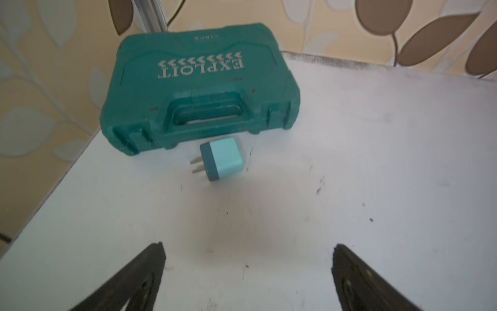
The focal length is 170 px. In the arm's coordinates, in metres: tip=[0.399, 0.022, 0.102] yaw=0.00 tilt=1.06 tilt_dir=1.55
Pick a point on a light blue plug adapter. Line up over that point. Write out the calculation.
Light blue plug adapter: pixel (221, 159)
Spot straight below the gripper: (244, 264)
Gap right in the picture: about -0.028 m
Gap up in the picture: about 0.097 m
Picture right, in the arm's axes = (cos(yaw), sin(yaw)) = (cos(0.00), sin(0.00)) = (1.000, 0.000)
Picture up, in the arm's axes = (-sin(yaw), cos(yaw)) = (0.000, 1.000)
Move = gap right * picture right + gap up * picture up = -0.028 * (1.000, 0.000) + 0.097 * (0.000, 1.000) = (-0.028, 0.097) m
Target = tip + move = (0.399, 0.022) + (-0.028, 0.097) = (0.371, 0.119) m
Length of the move = sqrt((-0.028)^2 + 0.097^2) = 0.101 m
Lined up before the move (within 0.02 m)? 0.101 >= 0.02, so no
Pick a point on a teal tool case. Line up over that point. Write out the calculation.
Teal tool case: pixel (199, 88)
Spot straight below the gripper: (244, 264)
Gap right in the picture: about -0.060 m
Gap up in the picture: about 0.176 m
Picture right, in the arm's axes = (cos(yaw), sin(yaw)) = (cos(0.00), sin(0.00)) = (1.000, 0.000)
Picture up, in the arm's axes = (-sin(yaw), cos(yaw)) = (0.000, 1.000)
Move = gap right * picture right + gap up * picture up = -0.060 * (1.000, 0.000) + 0.176 * (0.000, 1.000) = (-0.060, 0.176) m
Target = tip + move = (0.399, 0.022) + (-0.060, 0.176) = (0.339, 0.198) m
Length of the move = sqrt((-0.060)^2 + 0.176^2) = 0.186 m
Lined up before the move (within 0.02 m)? 0.186 >= 0.02, so no
